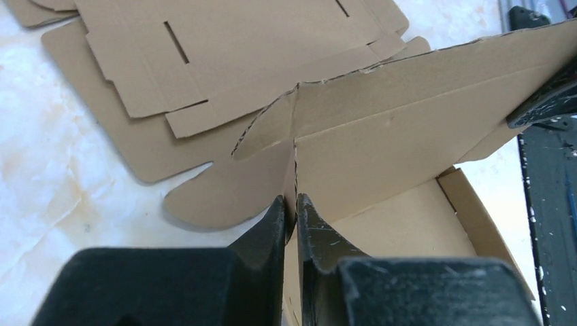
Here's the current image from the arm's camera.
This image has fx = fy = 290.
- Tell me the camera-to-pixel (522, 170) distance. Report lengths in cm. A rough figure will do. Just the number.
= 36
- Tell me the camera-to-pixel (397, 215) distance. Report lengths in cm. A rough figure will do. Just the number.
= 29
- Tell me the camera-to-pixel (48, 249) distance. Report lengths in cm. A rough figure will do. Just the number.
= 21
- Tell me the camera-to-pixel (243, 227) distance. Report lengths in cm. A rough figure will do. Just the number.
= 25
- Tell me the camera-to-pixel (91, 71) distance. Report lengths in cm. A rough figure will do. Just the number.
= 25
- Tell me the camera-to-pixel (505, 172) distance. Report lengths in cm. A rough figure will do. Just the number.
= 35
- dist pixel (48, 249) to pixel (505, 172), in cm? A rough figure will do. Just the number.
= 46
